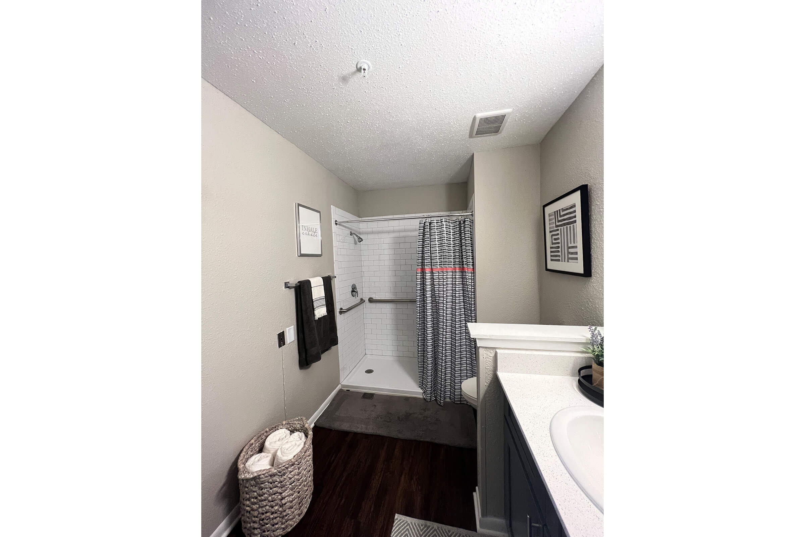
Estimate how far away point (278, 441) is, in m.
1.286
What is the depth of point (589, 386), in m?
0.883
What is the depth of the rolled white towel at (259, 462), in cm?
119.4
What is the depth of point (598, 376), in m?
0.873
